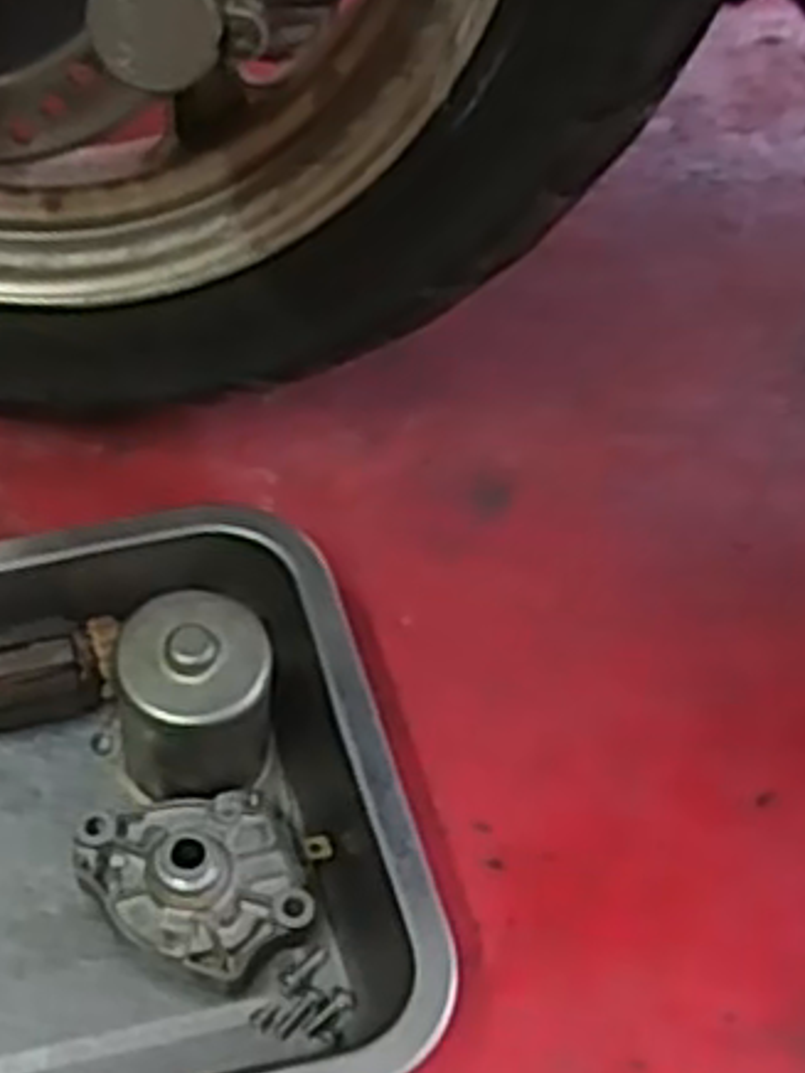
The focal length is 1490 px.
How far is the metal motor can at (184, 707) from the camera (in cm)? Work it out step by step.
Opposite edges: (193, 589), (193, 797)
Actual span ≈ 6.9 cm
Span in pixels = 797 − 589 = 208 px
Distance = focal length × actual span / span in pixels = 1490 × 6.9 / 208 = 49.4 cm
